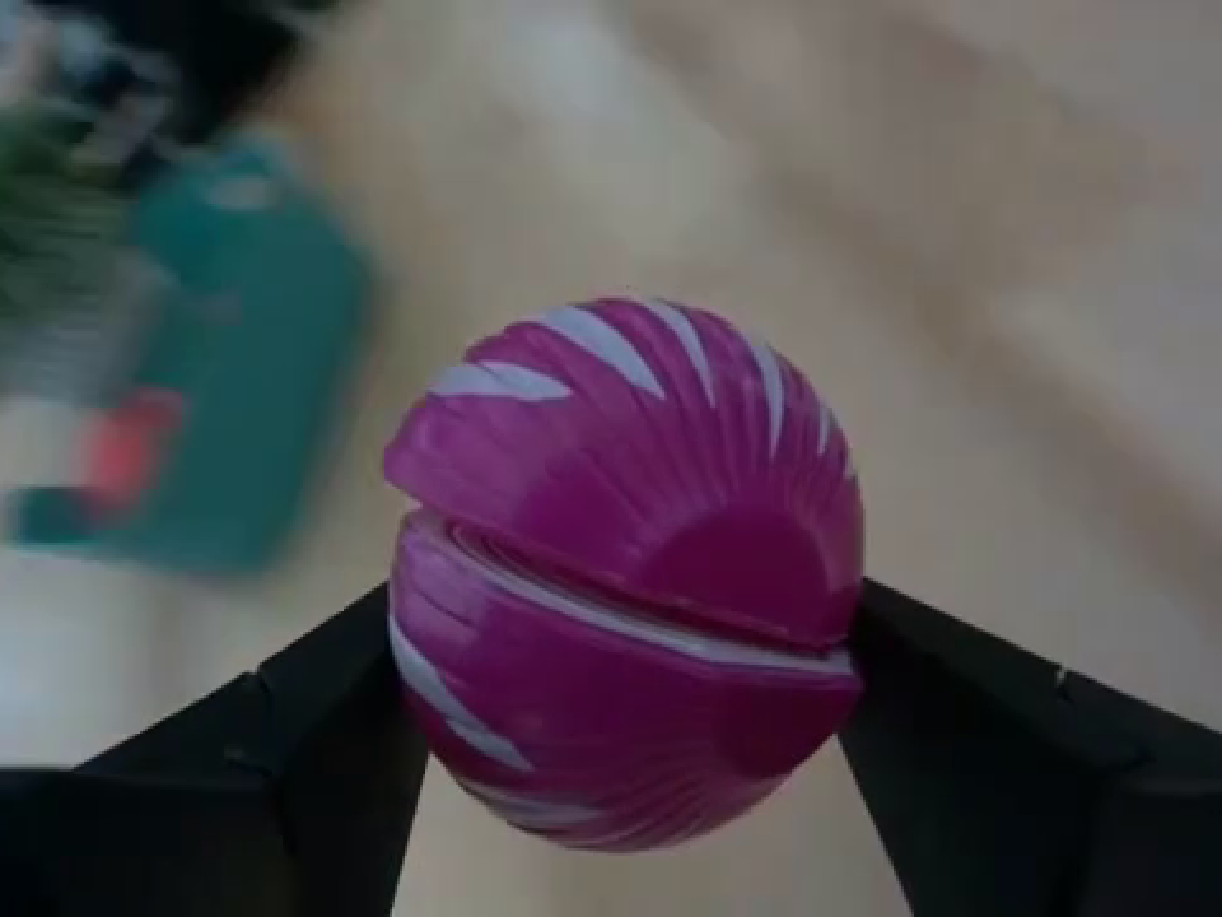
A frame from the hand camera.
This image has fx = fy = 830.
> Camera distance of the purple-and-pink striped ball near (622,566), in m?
From where the picture was taken, the purple-and-pink striped ball near (622,566) is about 0.071 metres away.
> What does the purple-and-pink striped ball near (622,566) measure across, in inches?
In reality, the purple-and-pink striped ball near (622,566) is 1.8 inches wide.
